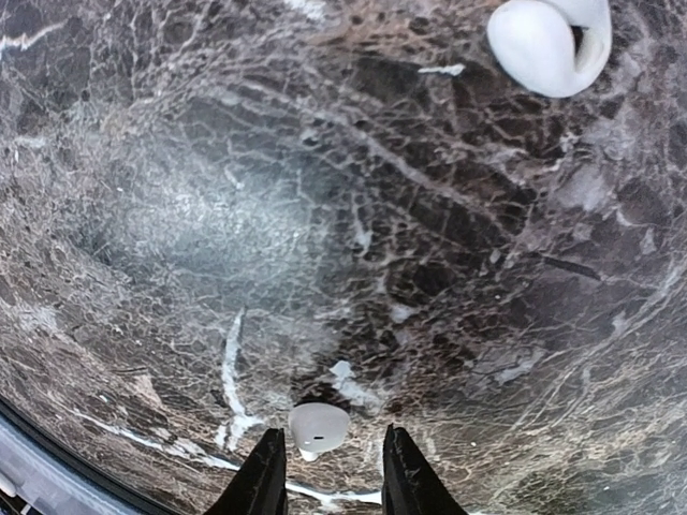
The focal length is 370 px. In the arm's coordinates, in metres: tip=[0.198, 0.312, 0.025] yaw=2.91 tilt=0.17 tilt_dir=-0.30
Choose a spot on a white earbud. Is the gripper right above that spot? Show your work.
White earbud: pixel (530, 37)
Where the gripper would land: (336, 436)
Error right in the image ≈ 0.034 m
Error up in the image ≈ 0.099 m
Image right, in the arm's axes = (cos(yaw), sin(yaw)) = (cos(2.91), sin(2.91)) = (-0.973, 0.230)
Image up, in the arm's axes = (-sin(yaw), cos(yaw)) = (-0.230, -0.973)
Move = error right · image right + error up · image up = 0.034 · (-0.973, 0.230) + 0.099 · (-0.230, -0.973) = (-0.056, -0.089) m
Goal = tip + move = (0.198, 0.312) + (-0.056, -0.089) = (0.142, 0.223) m
Distance to move = √((-0.056)² + (-0.089)²) = 0.105 m
Lined up (within 0.02 m)? 0.105 ≥ 0.02, so no
